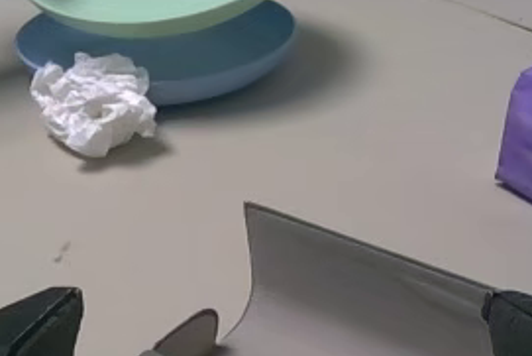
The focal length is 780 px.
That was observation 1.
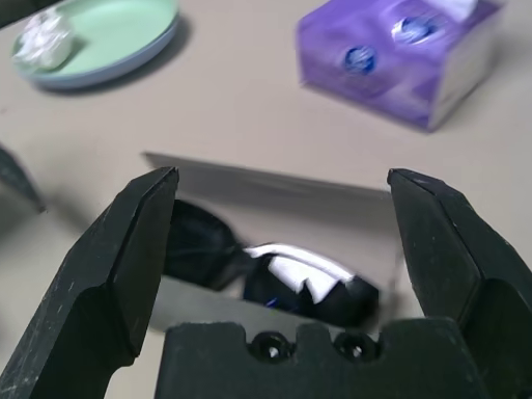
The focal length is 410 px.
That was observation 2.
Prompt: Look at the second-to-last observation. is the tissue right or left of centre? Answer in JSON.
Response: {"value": "left"}

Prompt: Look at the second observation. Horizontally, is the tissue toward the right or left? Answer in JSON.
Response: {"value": "left"}

